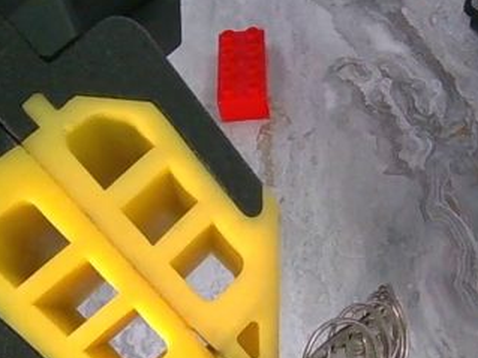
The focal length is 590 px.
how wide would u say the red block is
30 mm
